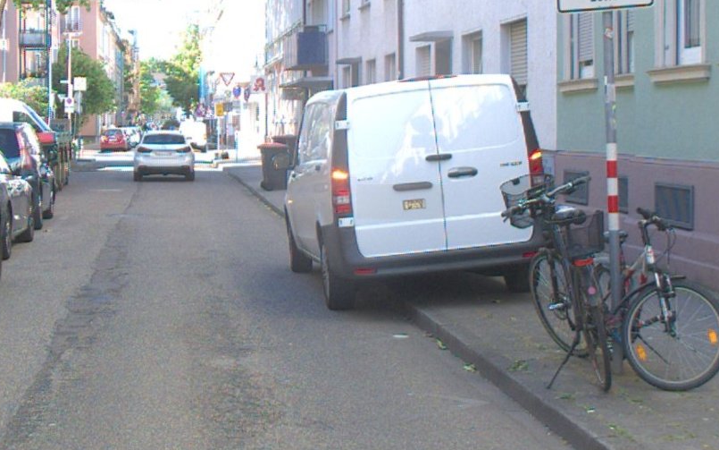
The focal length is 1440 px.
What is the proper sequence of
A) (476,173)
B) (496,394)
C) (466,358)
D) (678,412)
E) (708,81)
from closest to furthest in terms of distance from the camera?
(678,412), (496,394), (466,358), (476,173), (708,81)

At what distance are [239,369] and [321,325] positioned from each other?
249 centimetres

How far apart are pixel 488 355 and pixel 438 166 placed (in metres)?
2.63

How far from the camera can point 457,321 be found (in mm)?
11209

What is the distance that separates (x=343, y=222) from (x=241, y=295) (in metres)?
2.01

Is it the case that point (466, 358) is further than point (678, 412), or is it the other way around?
point (466, 358)

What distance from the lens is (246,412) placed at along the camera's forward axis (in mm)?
7926

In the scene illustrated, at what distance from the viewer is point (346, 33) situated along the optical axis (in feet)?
132

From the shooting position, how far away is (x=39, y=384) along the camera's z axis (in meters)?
8.71

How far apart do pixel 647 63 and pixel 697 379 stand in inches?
269

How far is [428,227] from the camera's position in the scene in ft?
39.9

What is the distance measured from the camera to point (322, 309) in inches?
493

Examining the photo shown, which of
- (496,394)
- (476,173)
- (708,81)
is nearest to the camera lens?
(496,394)

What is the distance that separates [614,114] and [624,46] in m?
0.76

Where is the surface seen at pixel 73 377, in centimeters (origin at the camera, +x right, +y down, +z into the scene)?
(-177, 91, 889)

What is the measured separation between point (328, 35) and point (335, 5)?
261 centimetres

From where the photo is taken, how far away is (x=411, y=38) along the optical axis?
29834 millimetres

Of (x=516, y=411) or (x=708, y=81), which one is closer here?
(x=516, y=411)

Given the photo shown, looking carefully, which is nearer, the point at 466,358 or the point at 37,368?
the point at 37,368

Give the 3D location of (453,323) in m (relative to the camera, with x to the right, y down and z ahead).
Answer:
(0.71, 0.71, 11.33)

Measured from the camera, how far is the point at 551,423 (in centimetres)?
807

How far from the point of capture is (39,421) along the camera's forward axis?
7.52m

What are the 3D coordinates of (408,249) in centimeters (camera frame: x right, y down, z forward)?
(40, 19, 1213)
